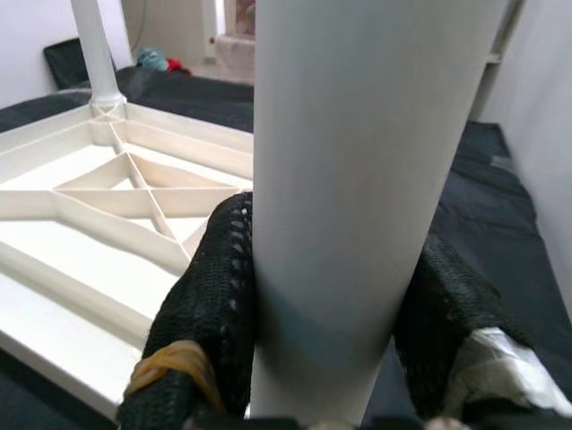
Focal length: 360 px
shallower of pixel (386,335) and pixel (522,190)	pixel (386,335)
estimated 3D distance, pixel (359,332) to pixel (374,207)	0.026 m
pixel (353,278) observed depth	0.059 m
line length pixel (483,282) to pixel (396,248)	0.019 m
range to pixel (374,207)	0.054 m
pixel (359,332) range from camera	0.067 m
